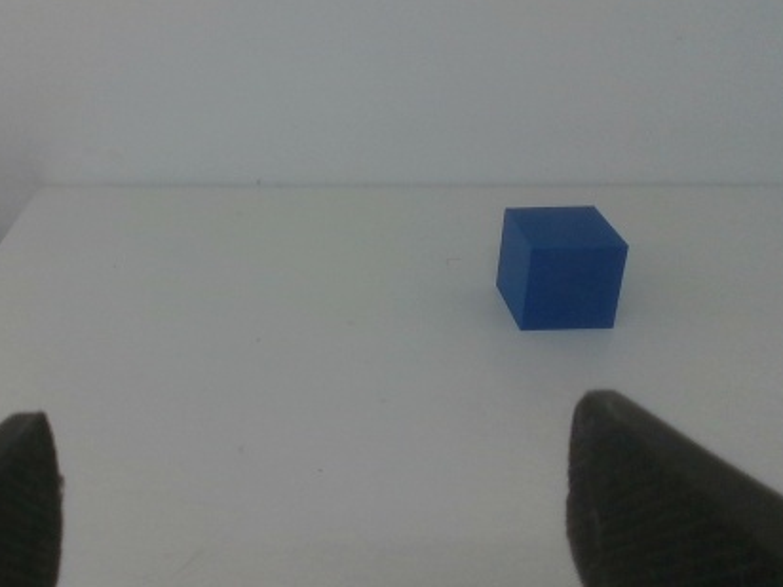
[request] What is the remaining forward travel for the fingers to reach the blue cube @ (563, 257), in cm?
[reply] about 31.1 cm
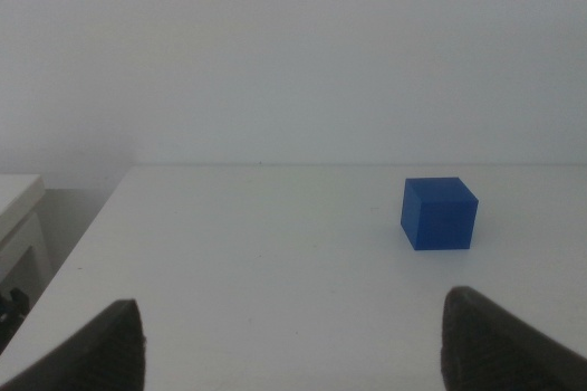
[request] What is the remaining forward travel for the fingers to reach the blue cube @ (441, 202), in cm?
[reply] about 31.1 cm
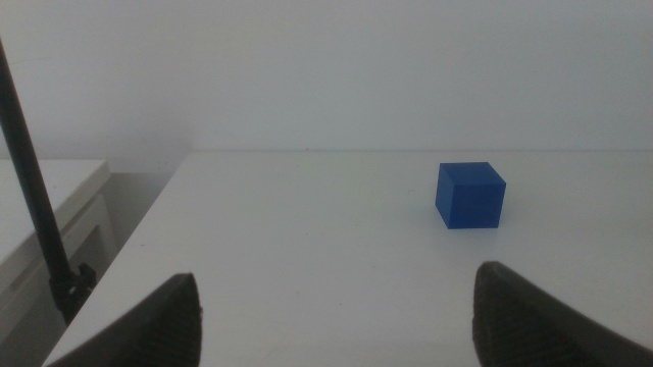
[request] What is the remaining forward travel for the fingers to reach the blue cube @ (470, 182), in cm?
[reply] about 31.4 cm
